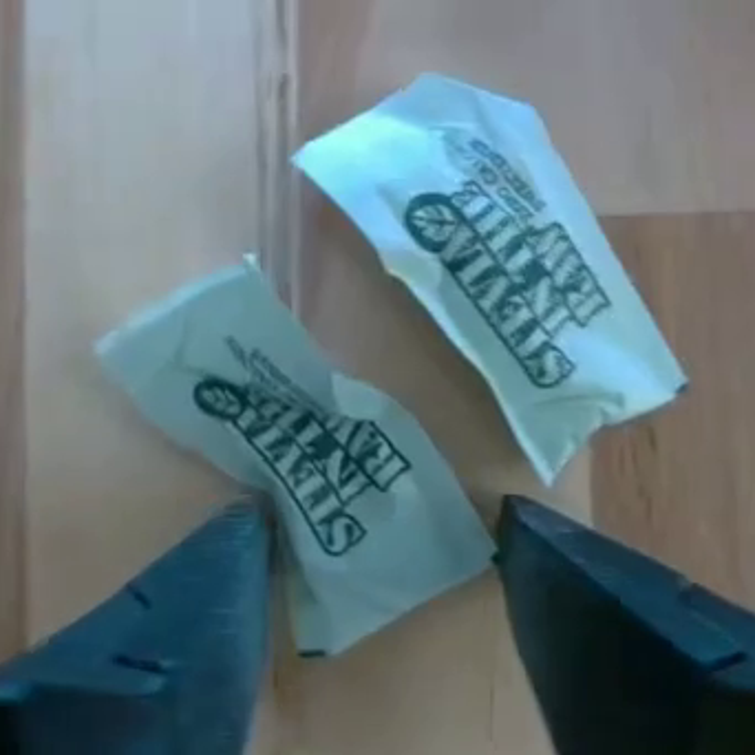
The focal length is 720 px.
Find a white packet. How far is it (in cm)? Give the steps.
Pixel: (442, 173)
Endpoints: (385, 99), (633, 416)
Apparent size = √((633 − 385)² + (416 − 99)²) = 402 px
True size ≈ 5.9 cm
Distance from the camera = focal length × true size / apparent size = 720 × 5.9 / 402 = 10.6 cm
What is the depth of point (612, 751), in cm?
7.4
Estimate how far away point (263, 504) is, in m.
0.105
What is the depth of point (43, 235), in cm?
11.0
